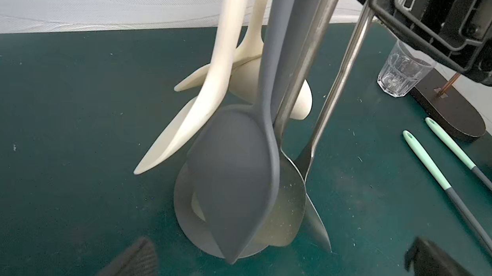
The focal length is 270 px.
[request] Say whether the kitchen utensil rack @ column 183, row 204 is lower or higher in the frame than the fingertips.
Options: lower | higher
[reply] higher
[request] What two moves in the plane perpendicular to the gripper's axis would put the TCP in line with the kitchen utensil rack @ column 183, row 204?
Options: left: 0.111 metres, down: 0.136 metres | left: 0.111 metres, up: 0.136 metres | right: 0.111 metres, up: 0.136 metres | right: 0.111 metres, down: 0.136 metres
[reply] left: 0.111 metres, down: 0.136 metres
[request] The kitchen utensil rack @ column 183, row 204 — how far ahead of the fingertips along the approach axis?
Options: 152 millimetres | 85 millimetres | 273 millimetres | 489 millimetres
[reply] 152 millimetres
